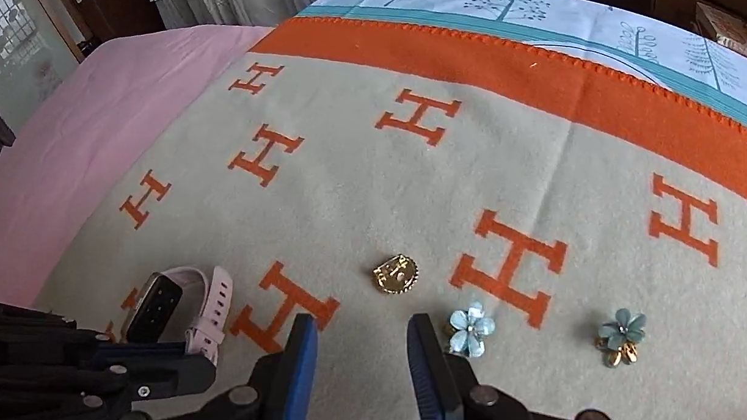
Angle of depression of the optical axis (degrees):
51
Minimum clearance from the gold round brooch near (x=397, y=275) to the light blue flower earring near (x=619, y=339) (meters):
0.083
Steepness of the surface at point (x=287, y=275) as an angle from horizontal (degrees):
0
